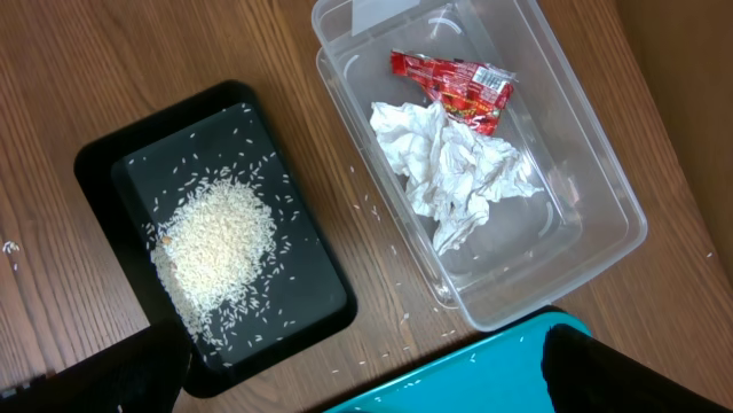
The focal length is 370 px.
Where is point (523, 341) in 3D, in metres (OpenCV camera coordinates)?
(0.177, 0.151, 0.420)

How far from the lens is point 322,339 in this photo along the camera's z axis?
0.393m

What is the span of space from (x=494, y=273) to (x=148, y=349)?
1.286ft

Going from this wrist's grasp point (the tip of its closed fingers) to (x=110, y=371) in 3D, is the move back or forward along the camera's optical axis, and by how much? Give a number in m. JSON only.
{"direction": "back", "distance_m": 0.028}

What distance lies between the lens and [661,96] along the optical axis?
0.443m

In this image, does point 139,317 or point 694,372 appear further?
point 694,372

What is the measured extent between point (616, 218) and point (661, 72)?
0.226 m

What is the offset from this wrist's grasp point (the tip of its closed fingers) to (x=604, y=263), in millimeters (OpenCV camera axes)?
(206, 14, 225)

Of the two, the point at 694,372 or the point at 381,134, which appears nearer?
the point at 381,134

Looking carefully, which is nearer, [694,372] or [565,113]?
[565,113]

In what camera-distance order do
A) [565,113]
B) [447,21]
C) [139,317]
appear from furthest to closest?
1. [447,21]
2. [139,317]
3. [565,113]

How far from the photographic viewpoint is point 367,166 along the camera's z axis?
1.351ft

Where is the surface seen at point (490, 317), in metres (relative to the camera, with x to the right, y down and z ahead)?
(0.107, 0.095, 0.323)

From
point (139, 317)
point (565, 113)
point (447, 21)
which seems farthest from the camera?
point (447, 21)

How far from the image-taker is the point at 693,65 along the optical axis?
0.395 m

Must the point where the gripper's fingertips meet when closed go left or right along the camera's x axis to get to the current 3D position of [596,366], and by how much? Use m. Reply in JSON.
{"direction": "right", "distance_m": 0.047}

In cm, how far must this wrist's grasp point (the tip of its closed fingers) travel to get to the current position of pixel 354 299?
31.8

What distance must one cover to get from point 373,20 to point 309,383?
0.392 m

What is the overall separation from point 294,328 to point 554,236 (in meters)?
0.311

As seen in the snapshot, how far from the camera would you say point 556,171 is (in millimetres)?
417

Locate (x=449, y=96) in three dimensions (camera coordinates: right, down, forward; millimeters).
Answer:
(84, -114, 382)

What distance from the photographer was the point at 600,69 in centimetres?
44.3

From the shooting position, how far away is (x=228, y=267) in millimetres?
393

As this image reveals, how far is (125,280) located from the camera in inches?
15.17

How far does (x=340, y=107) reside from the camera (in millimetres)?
409

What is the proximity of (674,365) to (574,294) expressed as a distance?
5.97 inches

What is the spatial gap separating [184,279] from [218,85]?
0.203 metres
